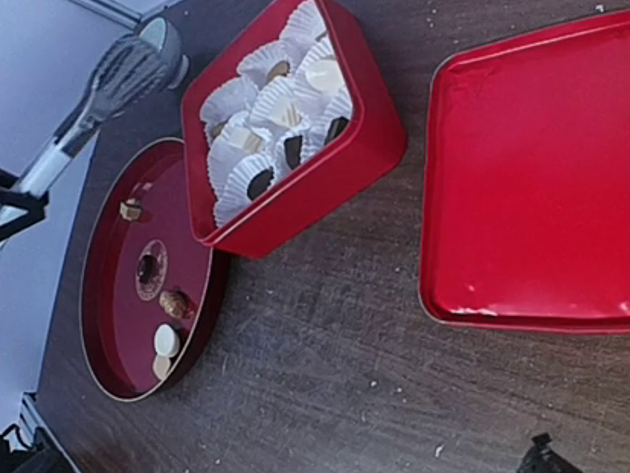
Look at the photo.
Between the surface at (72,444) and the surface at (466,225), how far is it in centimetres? 61.6 cm.
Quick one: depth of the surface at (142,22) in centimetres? 84.5 cm.
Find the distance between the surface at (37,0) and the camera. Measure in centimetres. 74.6 cm.
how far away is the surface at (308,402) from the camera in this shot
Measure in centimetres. 37.3 cm.
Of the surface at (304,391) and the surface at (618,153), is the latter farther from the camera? No.
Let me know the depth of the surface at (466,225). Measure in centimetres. 31.9 cm.
